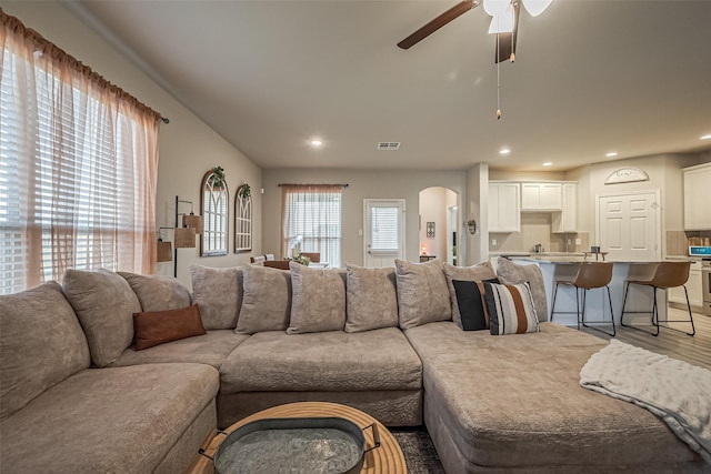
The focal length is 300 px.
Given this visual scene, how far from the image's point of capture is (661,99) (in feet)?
10.8

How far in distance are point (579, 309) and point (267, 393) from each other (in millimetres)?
4141

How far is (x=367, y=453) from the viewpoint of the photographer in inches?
39.8

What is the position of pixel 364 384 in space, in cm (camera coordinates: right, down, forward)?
(5, 85, 175)

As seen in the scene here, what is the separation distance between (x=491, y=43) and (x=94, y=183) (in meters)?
3.14

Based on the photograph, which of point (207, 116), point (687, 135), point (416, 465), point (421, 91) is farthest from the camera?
point (687, 135)

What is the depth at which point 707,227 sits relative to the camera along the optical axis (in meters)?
5.04

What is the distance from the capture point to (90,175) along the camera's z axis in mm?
2160

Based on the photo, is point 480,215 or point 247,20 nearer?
point 247,20

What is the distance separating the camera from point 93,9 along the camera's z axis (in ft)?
6.69

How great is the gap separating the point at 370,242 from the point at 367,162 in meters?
1.74

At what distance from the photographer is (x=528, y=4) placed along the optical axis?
5.22ft

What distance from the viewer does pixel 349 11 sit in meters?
2.01

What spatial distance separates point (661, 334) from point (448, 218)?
5.46 m

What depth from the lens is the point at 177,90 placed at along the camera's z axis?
3148 mm

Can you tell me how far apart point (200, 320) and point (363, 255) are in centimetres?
468

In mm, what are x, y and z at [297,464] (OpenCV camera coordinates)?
(-180, 703, 937)

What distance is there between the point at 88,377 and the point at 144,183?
178 cm

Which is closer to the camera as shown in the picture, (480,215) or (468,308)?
(468,308)

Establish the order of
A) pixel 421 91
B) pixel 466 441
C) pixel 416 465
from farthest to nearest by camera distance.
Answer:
pixel 421 91 > pixel 416 465 > pixel 466 441

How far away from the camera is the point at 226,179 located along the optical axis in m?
4.66

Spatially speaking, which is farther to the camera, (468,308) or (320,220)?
(320,220)

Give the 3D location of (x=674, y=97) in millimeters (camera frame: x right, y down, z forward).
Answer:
(3397, -1489, 3227)
